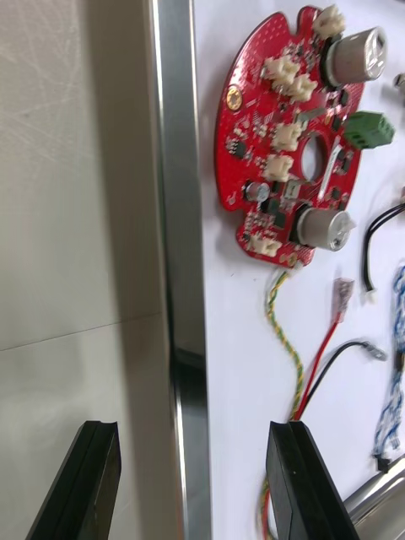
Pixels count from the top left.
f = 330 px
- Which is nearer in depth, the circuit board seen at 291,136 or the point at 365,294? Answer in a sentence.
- The circuit board seen at 291,136 is closer.
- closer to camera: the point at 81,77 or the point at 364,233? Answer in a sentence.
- That's the point at 81,77.
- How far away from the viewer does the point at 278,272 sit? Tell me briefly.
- Depth: 15.3 centimeters.
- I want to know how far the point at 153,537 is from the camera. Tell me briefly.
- Depth: 14.9 centimeters.
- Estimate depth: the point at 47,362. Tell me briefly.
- Close to 10.8 centimeters.
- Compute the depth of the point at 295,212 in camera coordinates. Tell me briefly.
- 13.1 centimeters from the camera.
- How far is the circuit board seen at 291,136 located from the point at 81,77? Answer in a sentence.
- The distance is about 6.9 centimeters.
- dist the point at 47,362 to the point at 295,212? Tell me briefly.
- ~10.5 centimeters
